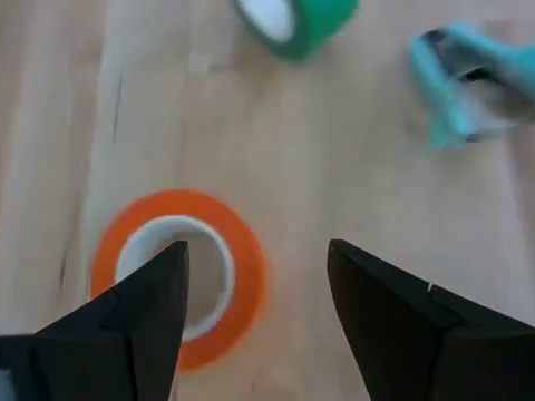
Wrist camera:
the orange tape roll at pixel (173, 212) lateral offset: left 3 centimeters
